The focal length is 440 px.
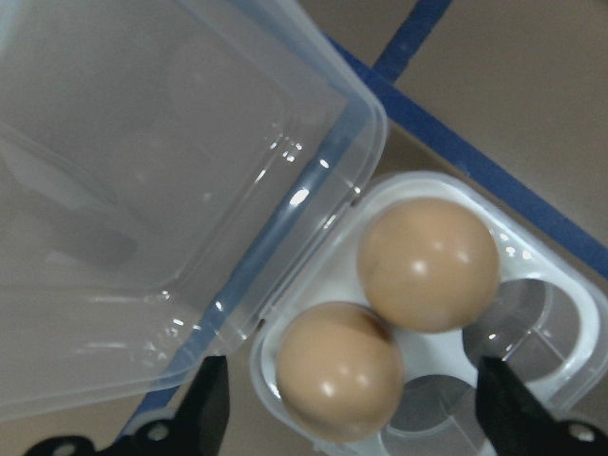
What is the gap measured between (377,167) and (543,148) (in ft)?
0.212

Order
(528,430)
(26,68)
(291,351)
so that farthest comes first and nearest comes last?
1. (26,68)
2. (291,351)
3. (528,430)

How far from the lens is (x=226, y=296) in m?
0.182

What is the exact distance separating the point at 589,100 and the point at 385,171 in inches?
3.20

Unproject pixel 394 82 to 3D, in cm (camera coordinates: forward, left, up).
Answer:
(16.5, -3.3, 5.5)

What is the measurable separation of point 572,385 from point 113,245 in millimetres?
180

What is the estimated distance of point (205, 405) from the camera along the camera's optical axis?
119 mm

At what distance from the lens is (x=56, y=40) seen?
0.530ft

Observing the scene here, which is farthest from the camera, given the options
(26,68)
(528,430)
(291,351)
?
(26,68)

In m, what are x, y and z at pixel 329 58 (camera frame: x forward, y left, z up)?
(0.164, -0.008, 0.063)

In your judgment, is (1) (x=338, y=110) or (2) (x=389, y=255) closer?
(2) (x=389, y=255)

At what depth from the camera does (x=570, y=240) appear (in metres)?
0.178

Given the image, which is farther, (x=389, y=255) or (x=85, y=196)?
(x=85, y=196)

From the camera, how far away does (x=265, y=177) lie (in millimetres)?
173

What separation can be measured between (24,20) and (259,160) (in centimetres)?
9.9

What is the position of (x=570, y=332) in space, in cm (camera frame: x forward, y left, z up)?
(15.6, -9.3, -3.7)

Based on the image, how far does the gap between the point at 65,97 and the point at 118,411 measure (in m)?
0.134

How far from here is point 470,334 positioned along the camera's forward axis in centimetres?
16.8

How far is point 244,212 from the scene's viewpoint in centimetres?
17.5

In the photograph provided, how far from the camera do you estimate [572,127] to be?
169mm

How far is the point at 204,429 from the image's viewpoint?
0.388ft

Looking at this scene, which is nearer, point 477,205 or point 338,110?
point 477,205

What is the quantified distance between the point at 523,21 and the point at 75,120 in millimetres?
171
